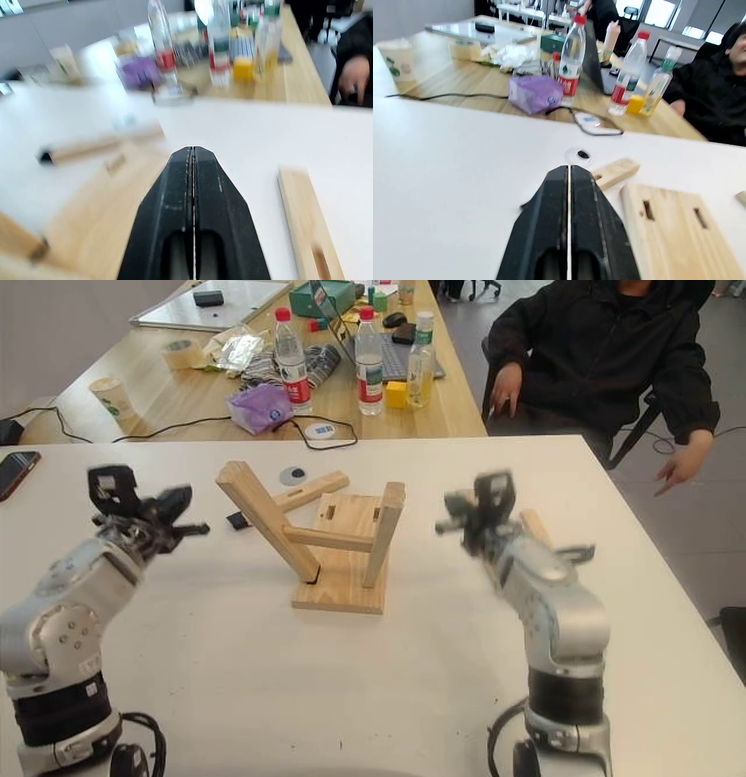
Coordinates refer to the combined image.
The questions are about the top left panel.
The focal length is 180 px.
Tell me how far into the scene the slotted leg located at x=303, y=216 sits, measured from the camera.
A: 0.188 m
B: 0.109 m
A
Tell me how far into the scene point x=152, y=77 sits, measured from the camera.
A: 0.370 m
B: 0.556 m
B
Tell me how far into the scene point x=174, y=170 sits, measured from the camera.
A: 0.071 m
B: 0.037 m
A
Tell me how far into the scene point x=160, y=127 sits, measured from the camera.
A: 0.181 m
B: 0.354 m
B
Tell me how far into the scene point x=39, y=242 sits, measured from the camera.
A: 0.537 m
B: 0.189 m
C: 0.319 m
B
Tell me how far into the scene point x=294, y=64 sits, measured from the camera.
A: 0.526 m
B: 0.322 m
A
Can you tell how far point x=294, y=261 is from the camera?
A: 0.298 m
B: 0.516 m
C: 0.172 m
C
